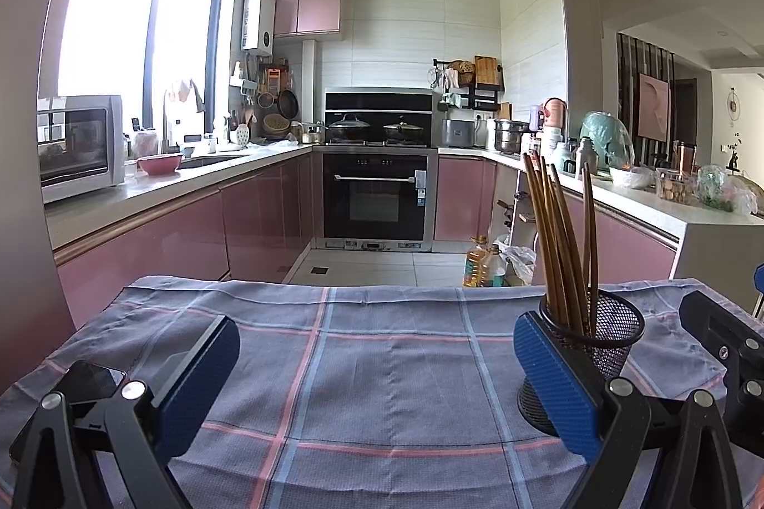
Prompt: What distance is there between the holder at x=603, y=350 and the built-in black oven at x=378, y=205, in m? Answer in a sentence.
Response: The segment joining the holder and the built-in black oven has a length of 2.36 m.

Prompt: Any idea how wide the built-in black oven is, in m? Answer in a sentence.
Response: Side to side, the width of the built-in black oven is about 0.81 m.

